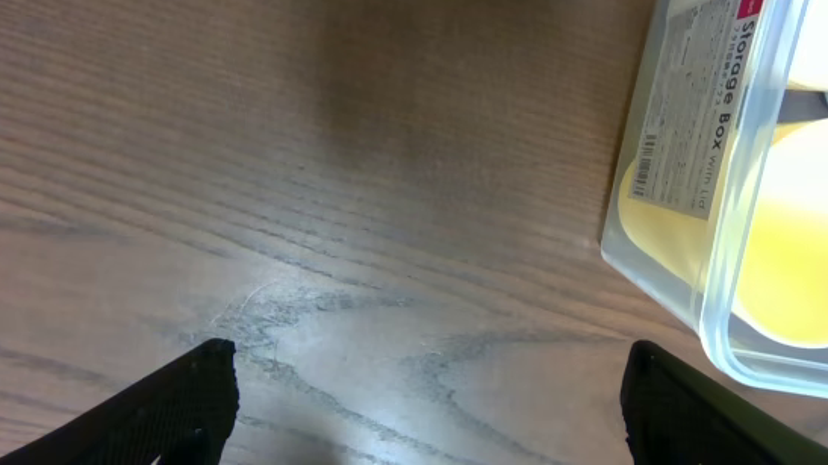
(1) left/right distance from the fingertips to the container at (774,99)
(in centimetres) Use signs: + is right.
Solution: 9.9
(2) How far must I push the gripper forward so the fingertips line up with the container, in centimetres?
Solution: 6.8
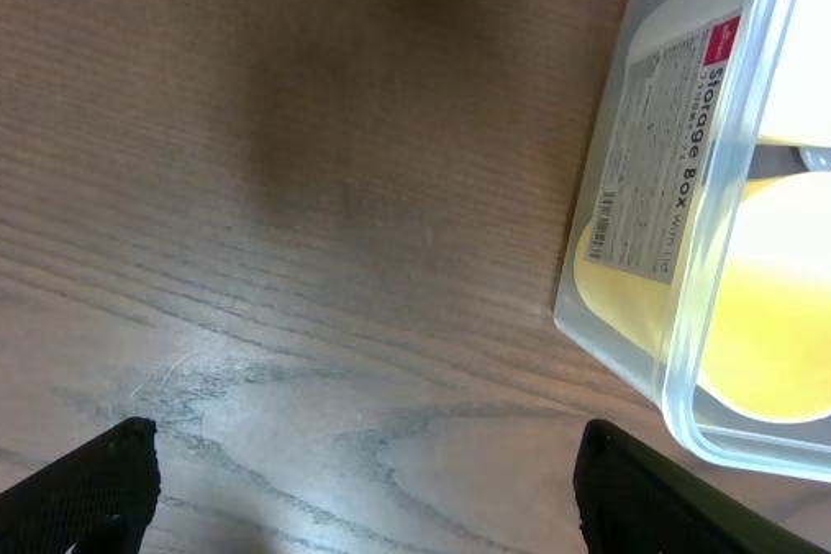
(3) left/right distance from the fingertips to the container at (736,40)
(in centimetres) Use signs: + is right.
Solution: 10.0
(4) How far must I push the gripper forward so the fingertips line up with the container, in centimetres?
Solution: 8.6
